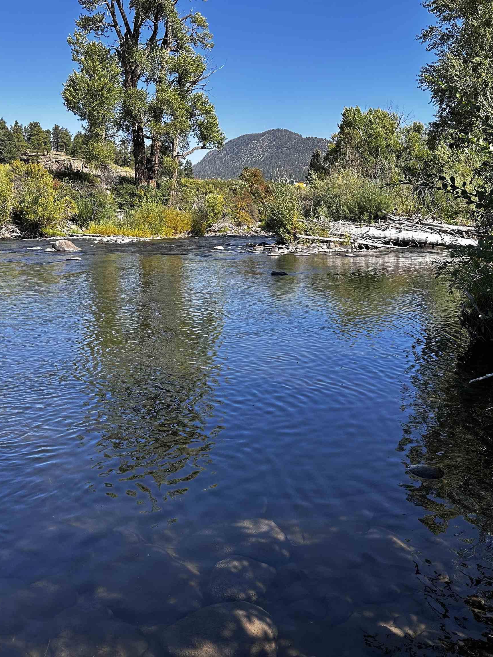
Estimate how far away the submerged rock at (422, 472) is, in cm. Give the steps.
Opposite edges: (406, 468), (443, 474)
True span ≈ 39.0 cm
Span in pixels = √((443 − 406)² + (474 − 468)²) = 37 px
Focal length ≈ 530 px
Depth = focal length × true span ÷ span in pixels = 530 × 39.0 ÷ 37 = 558.6 cm
